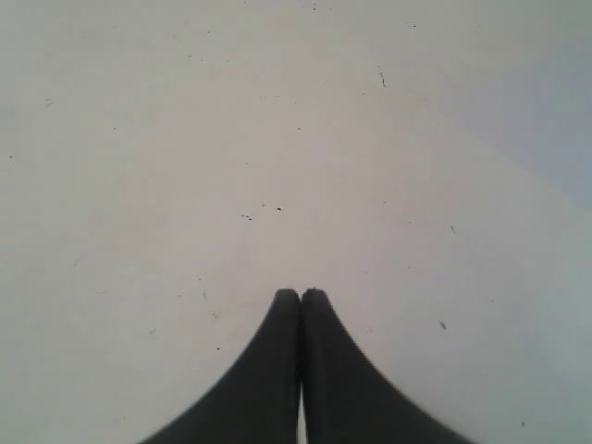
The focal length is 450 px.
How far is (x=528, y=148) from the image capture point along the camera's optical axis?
0.374 m

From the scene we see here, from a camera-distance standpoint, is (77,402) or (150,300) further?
(150,300)

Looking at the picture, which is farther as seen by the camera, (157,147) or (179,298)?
(157,147)

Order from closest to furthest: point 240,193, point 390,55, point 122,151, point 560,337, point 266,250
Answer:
point 560,337, point 266,250, point 240,193, point 122,151, point 390,55

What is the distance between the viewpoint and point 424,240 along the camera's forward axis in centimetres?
30.5

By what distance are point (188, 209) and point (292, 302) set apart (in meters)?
0.237

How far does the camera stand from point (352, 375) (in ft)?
0.254

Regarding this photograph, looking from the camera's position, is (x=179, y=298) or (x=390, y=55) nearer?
(x=179, y=298)

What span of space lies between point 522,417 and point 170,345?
0.184m

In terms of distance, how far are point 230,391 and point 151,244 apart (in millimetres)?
249

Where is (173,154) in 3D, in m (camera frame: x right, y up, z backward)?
(-0.100, 0.039, -0.377)

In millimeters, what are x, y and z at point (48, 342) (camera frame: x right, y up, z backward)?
(-137, -79, -256)

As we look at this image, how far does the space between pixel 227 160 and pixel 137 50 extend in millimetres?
230

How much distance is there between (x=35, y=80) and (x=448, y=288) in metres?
0.441

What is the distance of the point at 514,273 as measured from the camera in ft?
0.935

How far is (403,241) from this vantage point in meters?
0.305

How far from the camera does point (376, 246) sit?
0.302 metres

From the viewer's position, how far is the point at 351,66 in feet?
1.567

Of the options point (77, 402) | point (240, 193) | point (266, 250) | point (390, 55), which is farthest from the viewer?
point (390, 55)

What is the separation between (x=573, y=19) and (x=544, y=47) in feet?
0.310

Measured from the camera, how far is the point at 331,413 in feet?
0.216

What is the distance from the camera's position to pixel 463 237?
307mm

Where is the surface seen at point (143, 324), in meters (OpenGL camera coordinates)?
(-0.087, -0.071, -0.263)
